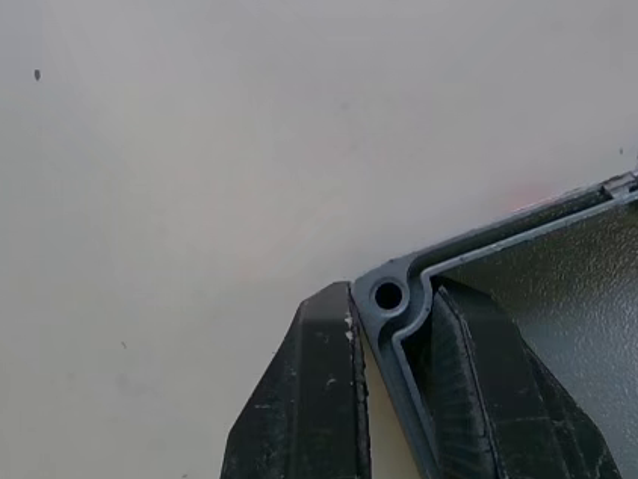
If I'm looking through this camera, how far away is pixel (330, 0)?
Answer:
11.6cm.
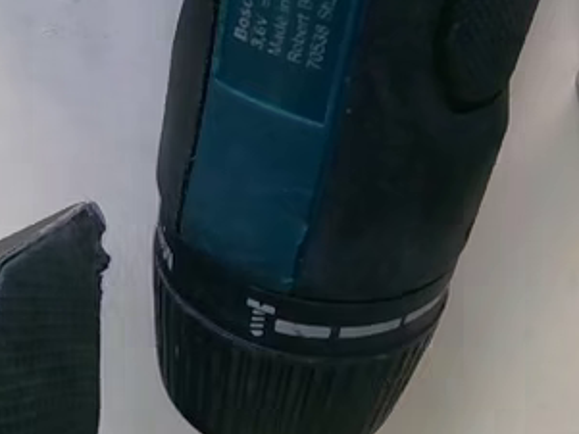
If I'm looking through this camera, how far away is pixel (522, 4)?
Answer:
7.6cm.
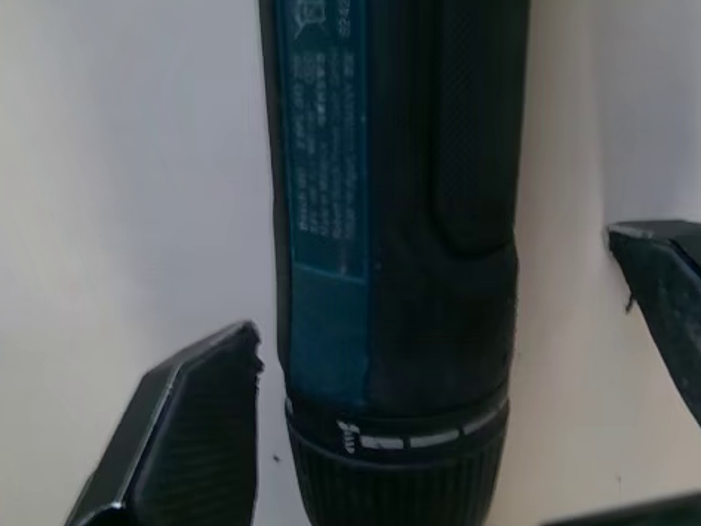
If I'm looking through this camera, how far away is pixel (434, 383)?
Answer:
9.2cm.
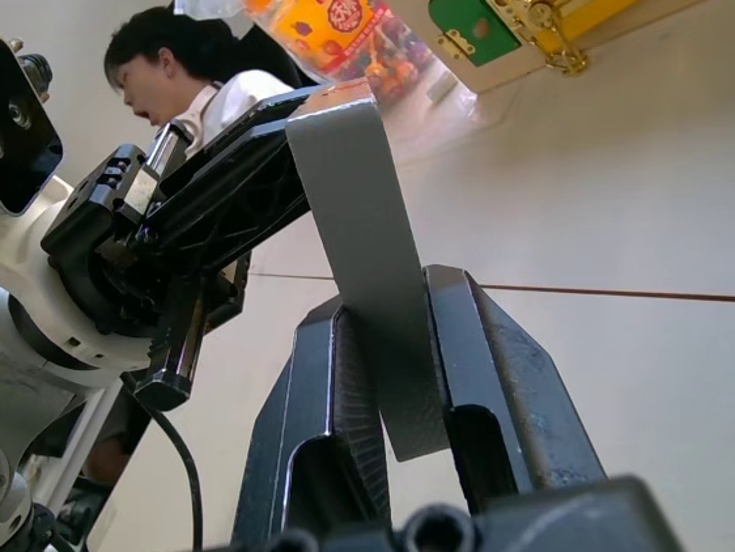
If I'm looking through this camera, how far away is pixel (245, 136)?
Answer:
13.6cm.
